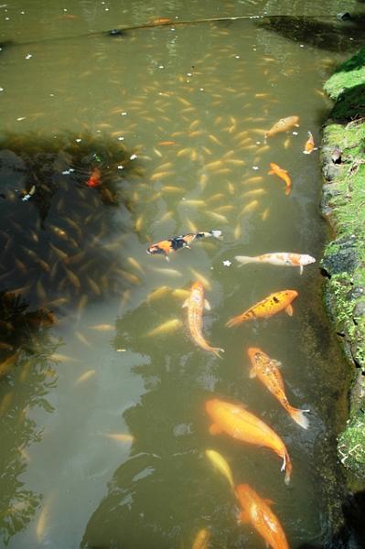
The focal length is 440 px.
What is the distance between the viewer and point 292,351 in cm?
448

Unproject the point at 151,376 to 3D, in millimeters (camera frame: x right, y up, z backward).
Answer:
(-303, -994, -4309)

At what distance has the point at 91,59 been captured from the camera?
35.4ft

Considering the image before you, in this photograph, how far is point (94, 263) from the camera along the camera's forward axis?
554 cm

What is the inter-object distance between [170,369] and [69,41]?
10440mm

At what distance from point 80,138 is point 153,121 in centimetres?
145

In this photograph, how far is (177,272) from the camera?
5.39 metres

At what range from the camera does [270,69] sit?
10.4 m

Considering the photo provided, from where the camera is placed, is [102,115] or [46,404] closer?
[46,404]

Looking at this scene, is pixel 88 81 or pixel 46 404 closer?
pixel 46 404

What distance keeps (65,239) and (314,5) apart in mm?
13178

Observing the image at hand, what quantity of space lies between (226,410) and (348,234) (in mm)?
2875

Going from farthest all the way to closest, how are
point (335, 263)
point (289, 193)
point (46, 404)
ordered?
point (289, 193)
point (335, 263)
point (46, 404)

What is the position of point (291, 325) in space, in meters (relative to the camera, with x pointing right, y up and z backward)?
(1.17, -0.54, -4.74)

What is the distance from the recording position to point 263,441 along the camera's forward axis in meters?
3.67

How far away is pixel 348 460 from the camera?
142 inches

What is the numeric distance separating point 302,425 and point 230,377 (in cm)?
78

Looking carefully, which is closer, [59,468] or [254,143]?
[59,468]

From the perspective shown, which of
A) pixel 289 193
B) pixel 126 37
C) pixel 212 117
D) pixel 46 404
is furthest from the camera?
pixel 126 37

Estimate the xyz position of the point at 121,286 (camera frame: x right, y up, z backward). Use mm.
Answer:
(-722, -145, -5207)

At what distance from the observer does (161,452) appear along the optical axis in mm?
3742

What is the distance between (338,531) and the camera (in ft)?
10.6

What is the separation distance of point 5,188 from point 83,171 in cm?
123
